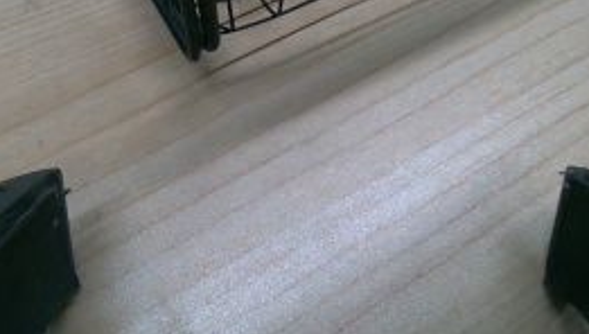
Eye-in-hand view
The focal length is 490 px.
| sensor-to-point at <436, 317> distance | 97 millimetres |
| sensor-to-point at <497, 19> distance | 131 millimetres |
| sensor-to-point at <238, 299> distance | 96 millimetres |
| sensor-to-point at <357, 73> distance | 121 millimetres |
| sensor-to-point at <113, 267> distance | 96 millimetres |
| sensor-to-point at <488, 174> distance | 111 millimetres |
